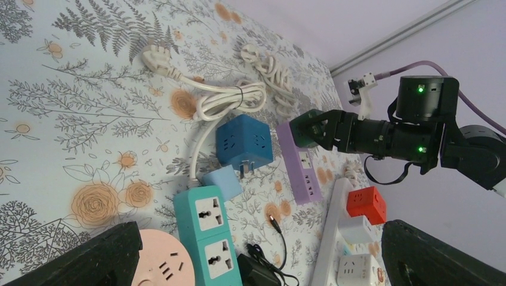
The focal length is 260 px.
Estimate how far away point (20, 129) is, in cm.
21.8
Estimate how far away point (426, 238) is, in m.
0.073
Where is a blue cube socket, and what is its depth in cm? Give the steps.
Location: (243, 135)
Endpoints: (240, 115), (246, 172)
Span in pixels = sqrt((246 - 240)^2 + (172 - 115)^2) = 57 px
True span: about 7.8 cm
Distance = focal length * true span / span in pixels = 260 * 7.8 / 57 = 35.6 cm
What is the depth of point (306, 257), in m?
0.445
